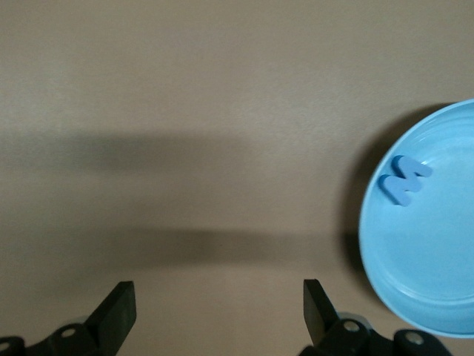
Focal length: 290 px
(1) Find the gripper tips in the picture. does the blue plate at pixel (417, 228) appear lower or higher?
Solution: Higher
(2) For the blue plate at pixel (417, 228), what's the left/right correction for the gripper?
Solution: 167 millimetres right
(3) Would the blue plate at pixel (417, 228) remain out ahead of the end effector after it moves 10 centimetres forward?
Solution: No
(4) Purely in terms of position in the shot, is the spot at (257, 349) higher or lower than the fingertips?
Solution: Lower
